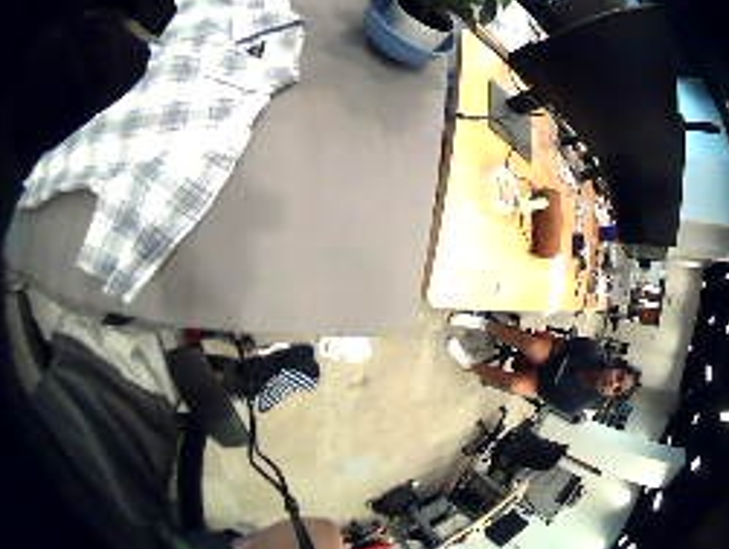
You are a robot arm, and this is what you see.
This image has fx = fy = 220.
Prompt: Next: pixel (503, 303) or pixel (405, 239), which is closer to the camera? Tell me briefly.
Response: pixel (405, 239)

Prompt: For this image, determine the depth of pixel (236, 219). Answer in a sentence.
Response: The depth is 22.8 cm.

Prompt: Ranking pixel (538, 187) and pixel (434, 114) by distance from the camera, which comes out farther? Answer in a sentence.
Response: Pixel (538, 187) is more distant.

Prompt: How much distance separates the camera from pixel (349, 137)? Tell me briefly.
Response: Looks like 27.0 cm.

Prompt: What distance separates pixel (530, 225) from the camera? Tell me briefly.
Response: About 56.1 cm from the camera.

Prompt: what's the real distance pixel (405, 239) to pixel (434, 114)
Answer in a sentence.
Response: They're about 23.5 cm apart.

